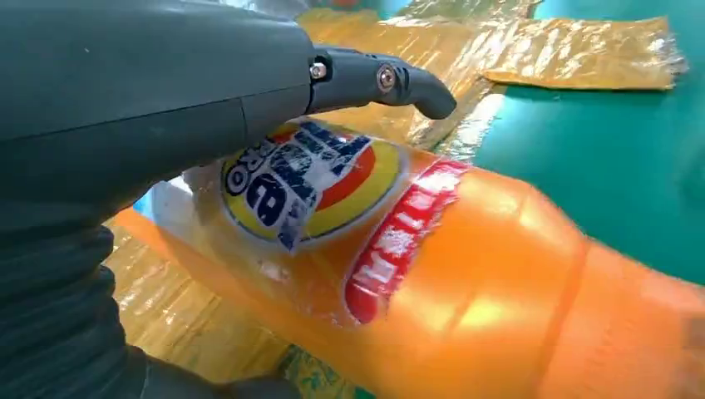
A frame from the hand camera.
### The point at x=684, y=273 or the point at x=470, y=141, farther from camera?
The point at x=470, y=141

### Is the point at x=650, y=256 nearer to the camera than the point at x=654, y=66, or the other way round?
The point at x=650, y=256

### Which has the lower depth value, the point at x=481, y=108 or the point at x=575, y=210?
The point at x=575, y=210

